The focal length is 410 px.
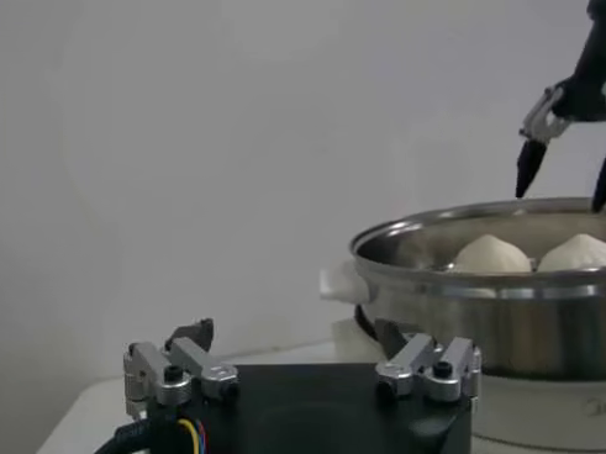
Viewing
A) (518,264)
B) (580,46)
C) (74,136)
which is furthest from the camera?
(580,46)

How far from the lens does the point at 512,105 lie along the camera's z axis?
679mm

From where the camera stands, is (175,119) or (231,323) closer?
(175,119)

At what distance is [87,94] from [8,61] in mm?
124

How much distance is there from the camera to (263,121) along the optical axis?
0.64 metres

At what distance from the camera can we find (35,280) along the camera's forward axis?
635 millimetres

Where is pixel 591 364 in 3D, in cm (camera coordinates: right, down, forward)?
(18.0, 8.6, 26.4)

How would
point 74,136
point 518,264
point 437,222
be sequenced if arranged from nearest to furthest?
point 518,264
point 437,222
point 74,136

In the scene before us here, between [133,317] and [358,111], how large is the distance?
0.50 meters

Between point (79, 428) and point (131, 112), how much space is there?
464mm

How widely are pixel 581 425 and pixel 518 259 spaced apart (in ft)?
0.58

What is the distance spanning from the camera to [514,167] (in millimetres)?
699

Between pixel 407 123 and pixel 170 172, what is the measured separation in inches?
15.21

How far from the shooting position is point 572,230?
0.46m

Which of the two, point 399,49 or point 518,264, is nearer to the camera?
point 518,264

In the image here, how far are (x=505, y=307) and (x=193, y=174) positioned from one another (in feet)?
1.62

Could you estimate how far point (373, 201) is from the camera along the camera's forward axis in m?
0.68

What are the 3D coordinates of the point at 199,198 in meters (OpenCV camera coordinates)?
(-0.168, -0.047, 0.644)

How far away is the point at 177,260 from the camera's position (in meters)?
0.66

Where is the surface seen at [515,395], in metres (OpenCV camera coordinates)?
(0.146, 0.116, 0.287)

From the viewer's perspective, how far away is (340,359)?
1.261ft

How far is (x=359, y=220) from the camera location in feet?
2.23

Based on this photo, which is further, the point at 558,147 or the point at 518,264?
the point at 558,147
